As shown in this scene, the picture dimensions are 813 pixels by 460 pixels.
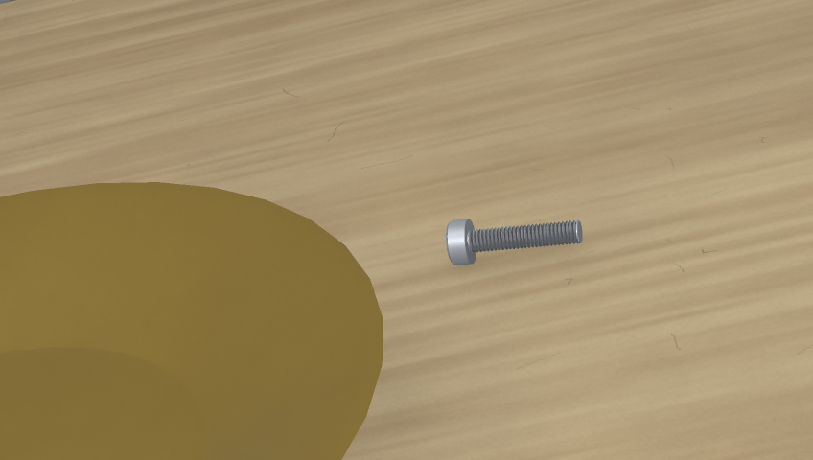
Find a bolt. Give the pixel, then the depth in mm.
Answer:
[505,238], 458 mm

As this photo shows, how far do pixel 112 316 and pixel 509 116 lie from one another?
11.0 cm

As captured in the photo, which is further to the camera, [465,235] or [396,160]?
[396,160]

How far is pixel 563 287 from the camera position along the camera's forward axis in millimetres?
448

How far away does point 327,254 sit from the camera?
440 millimetres

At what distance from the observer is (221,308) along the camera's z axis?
0.45 metres

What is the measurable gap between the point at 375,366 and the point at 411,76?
0.525 ft

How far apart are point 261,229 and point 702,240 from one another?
0.09 m

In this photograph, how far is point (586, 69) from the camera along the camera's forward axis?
0.53m

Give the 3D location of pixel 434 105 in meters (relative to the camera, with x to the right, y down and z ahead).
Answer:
(0.007, -0.030, 0.530)

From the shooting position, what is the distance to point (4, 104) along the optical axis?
588mm

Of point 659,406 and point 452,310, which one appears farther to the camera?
point 452,310

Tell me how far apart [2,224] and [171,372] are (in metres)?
0.07

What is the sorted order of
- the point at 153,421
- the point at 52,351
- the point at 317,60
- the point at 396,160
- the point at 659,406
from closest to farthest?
the point at 659,406, the point at 153,421, the point at 52,351, the point at 396,160, the point at 317,60

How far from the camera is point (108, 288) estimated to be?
1.539ft

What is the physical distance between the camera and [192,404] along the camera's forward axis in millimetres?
434

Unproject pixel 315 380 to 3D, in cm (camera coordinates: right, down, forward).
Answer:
(-1.7, 2.8, 41.0)

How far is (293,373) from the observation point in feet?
1.37
